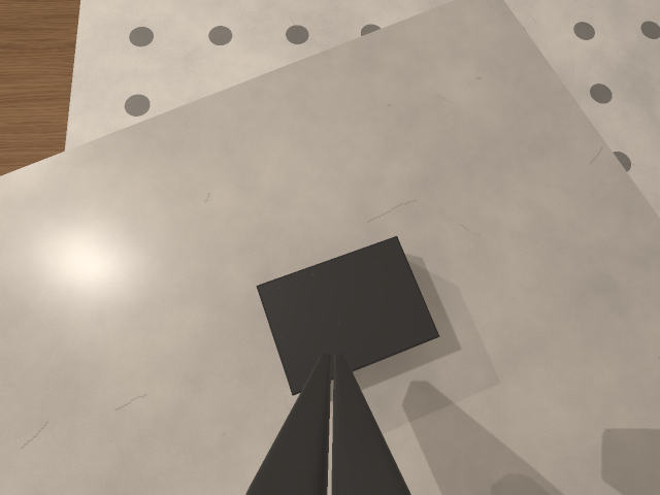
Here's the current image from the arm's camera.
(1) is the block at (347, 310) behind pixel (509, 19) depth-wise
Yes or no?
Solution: No
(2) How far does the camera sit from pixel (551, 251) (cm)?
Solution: 24.0 centimetres.
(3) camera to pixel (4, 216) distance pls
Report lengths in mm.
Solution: 226 millimetres, roughly.
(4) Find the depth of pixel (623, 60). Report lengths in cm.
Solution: Close to 27.9 centimetres.
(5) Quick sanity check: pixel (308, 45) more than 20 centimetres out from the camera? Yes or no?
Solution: Yes
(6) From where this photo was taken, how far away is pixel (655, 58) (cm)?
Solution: Close to 28.1 centimetres.
